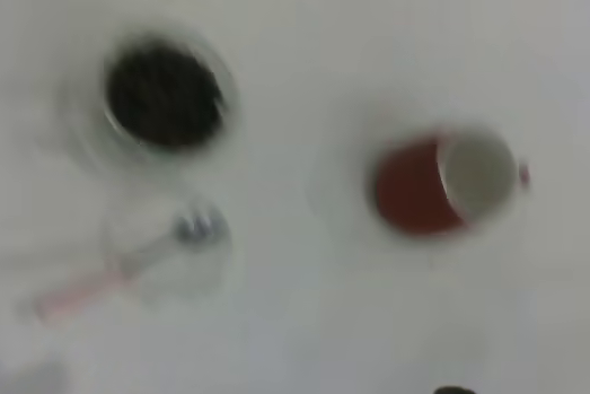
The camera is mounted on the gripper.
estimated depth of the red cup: 497 mm
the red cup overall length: 113 mm
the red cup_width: 74 mm
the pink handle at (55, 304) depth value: 447 mm
